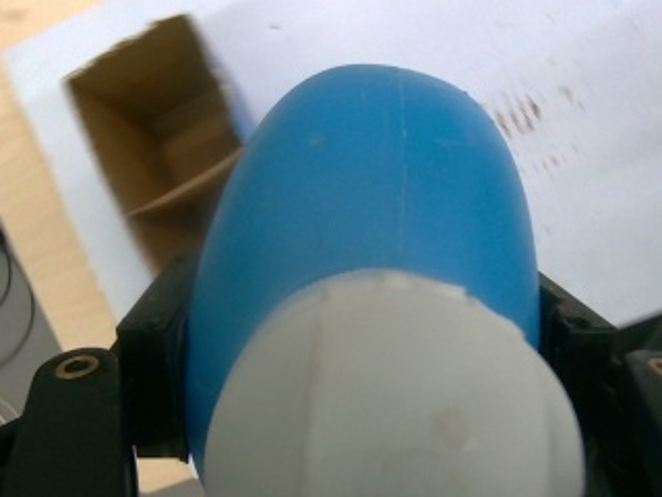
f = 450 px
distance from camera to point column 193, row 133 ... 451 millimeters
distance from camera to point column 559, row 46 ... 449 millimeters
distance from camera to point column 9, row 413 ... 1209 millimeters
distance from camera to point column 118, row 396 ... 61 millimeters
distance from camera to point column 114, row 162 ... 320 millimeters
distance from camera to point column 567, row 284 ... 479 millimeters
